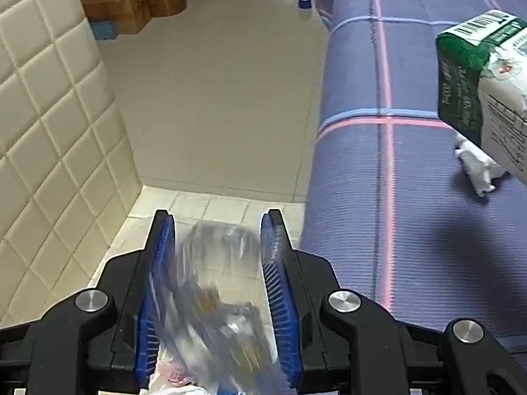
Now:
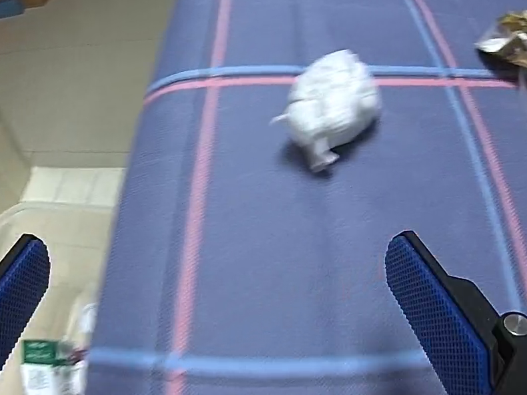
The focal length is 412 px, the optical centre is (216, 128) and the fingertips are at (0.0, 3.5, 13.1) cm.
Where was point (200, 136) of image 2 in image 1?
[385, 163]
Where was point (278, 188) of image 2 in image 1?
[450, 208]
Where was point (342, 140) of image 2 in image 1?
[496, 175]
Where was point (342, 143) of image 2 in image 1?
[496, 177]
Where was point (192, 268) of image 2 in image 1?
[392, 268]
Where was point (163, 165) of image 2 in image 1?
[356, 184]
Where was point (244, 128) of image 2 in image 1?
[417, 160]
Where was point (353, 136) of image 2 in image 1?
[502, 173]
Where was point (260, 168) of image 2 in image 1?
[434, 192]
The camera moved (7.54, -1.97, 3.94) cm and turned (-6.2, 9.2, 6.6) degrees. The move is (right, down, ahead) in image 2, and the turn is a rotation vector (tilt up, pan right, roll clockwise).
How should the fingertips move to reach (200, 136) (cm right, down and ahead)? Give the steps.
Same point in image 1: (385, 163)
Lens distortion: too large to triangulate
Depth ≈ 22.2 cm
Right of the camera = (x - centre x) * depth / focal length = (200 - 216) * 22.2 / 412 = -0.9 cm
Down from the camera = (y - centre y) * depth / focal length = (136 - 128) * 22.2 / 412 = 0.4 cm
Offset = (right, down, depth) - fingertips = (-0.9, 0.4, 22.2) - (0.0, 3.5, 13.1) = (-0.9, -3.1, 9.1) cm
If I closed now, would that point be between the fingertips? no
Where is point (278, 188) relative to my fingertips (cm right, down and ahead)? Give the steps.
Same point in image 1: (450, 208)
Lens distortion: too large to triangulate
Depth ≈ 19.5 cm
Right of the camera = (x - centre x) * depth / focal length = (278 - 216) * 19.5 / 412 = 2.9 cm
Down from the camera = (y - centre y) * depth / focal length = (188 - 128) * 19.5 / 412 = 2.8 cm
Offset = (right, down, depth) - fingertips = (2.9, 2.8, 19.5) - (0.0, 3.5, 13.1) = (2.9, -0.7, 6.4) cm
If I closed now, would that point be between the fingertips? no
